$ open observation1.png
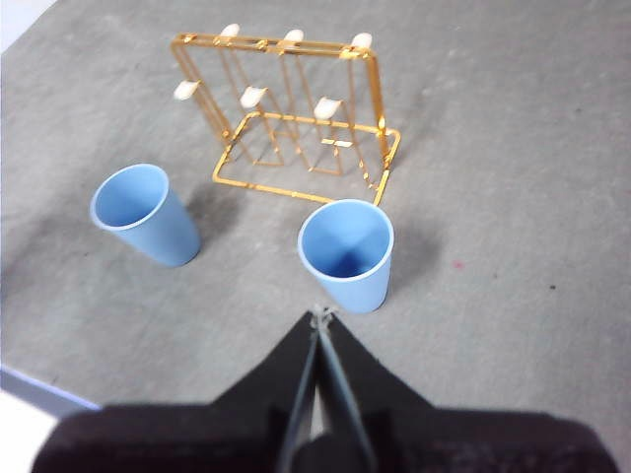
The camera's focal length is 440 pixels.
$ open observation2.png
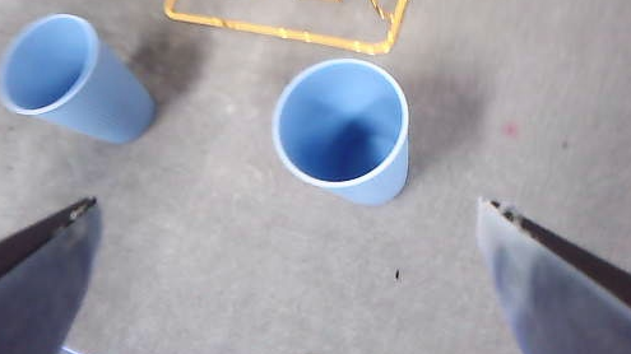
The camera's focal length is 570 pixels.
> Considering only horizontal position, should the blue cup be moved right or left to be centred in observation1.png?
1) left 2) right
2
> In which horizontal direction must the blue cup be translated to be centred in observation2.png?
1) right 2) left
1
